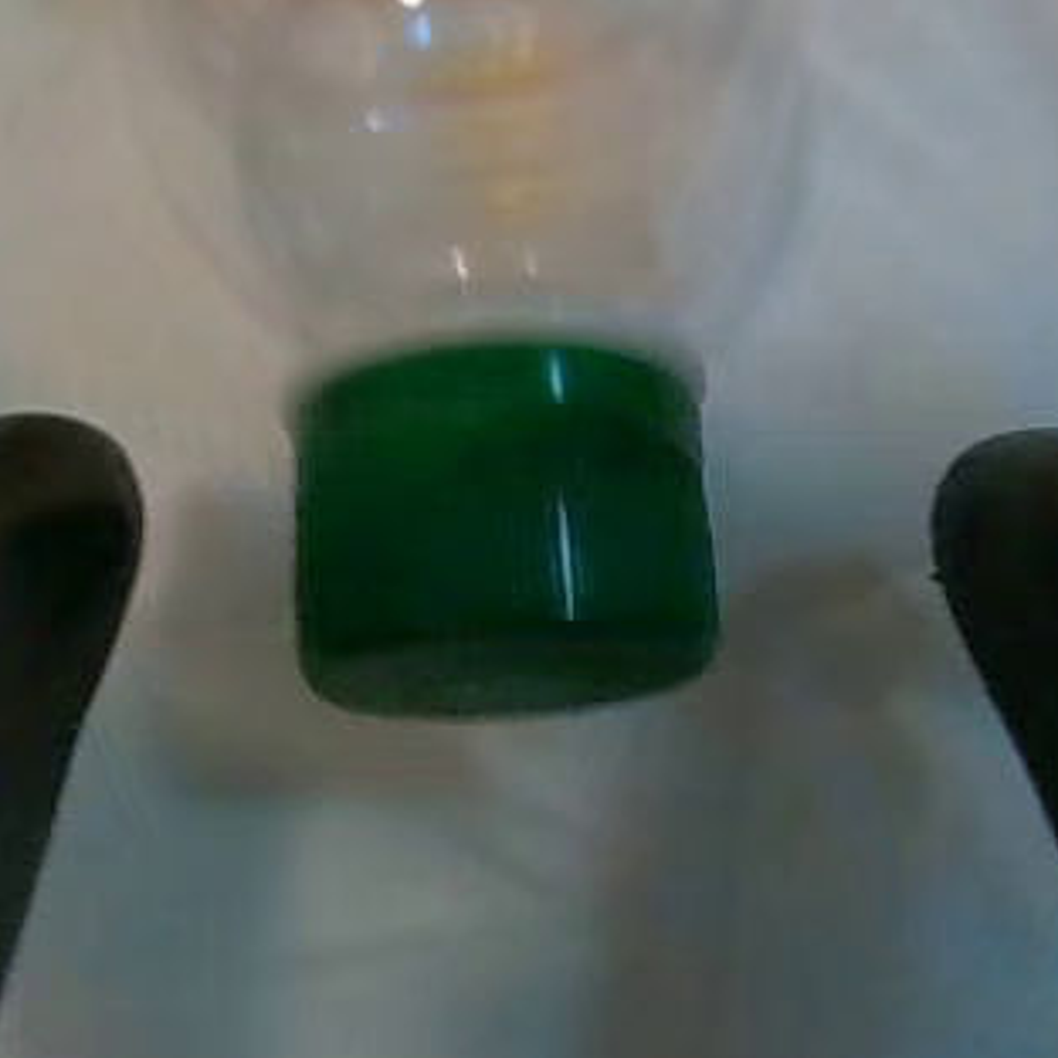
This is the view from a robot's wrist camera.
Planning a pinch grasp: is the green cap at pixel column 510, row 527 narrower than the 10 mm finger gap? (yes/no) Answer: no
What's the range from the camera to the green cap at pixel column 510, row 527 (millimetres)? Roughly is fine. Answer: 95 mm
